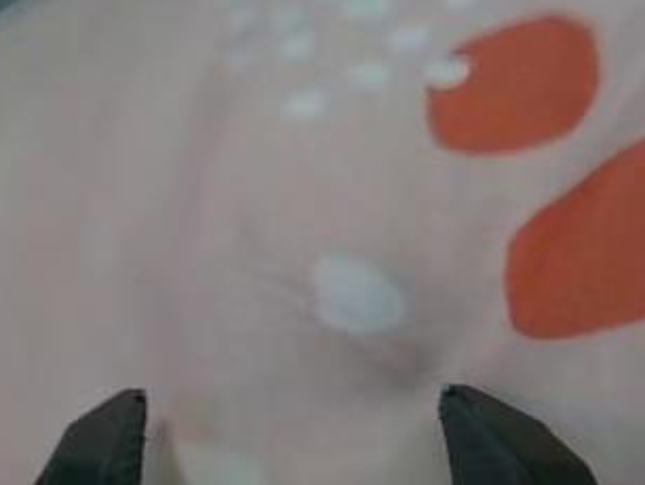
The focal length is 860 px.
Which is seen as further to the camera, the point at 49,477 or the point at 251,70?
the point at 251,70

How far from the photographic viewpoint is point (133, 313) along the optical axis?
13.3 cm

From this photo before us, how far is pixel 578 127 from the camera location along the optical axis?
0.125 meters

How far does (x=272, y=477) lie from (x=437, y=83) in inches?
2.62

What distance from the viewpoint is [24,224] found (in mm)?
150

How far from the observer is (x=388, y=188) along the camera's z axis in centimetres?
13.0

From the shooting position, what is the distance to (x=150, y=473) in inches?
4.85

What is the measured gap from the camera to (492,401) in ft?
0.362

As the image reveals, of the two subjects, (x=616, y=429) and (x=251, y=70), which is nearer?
(x=616, y=429)

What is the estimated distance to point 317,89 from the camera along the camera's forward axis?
14.6 cm

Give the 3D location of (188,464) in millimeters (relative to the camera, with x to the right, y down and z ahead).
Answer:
(-20, 33, 121)

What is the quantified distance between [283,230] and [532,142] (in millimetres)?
38

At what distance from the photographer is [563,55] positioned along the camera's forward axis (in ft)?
0.439

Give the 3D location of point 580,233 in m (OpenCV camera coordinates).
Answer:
(0.033, -0.001, 0.115)

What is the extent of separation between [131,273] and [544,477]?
0.240ft

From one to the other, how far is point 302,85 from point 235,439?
0.206 feet

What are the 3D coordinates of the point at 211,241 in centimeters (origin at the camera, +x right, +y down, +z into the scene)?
(-1.8, 0.0, 13.3)

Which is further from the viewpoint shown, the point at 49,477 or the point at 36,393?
the point at 36,393

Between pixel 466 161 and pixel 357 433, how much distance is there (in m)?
0.043

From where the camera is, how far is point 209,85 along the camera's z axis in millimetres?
157
